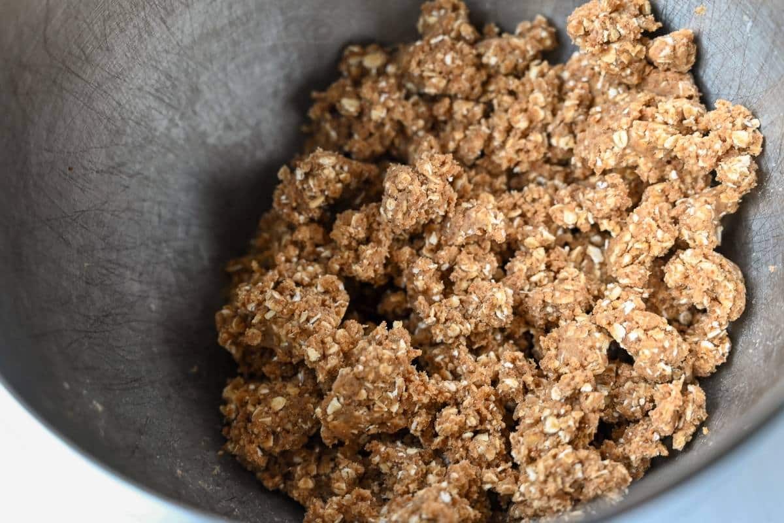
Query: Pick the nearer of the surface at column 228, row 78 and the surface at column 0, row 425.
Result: the surface at column 0, row 425
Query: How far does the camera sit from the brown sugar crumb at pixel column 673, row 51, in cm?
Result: roughly 35.9 centimetres
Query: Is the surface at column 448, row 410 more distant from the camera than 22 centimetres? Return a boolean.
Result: true
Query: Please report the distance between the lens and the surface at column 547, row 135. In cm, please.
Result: roughly 38.5 centimetres
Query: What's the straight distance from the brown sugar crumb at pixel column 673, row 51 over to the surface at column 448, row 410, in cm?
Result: roughly 13.6 centimetres
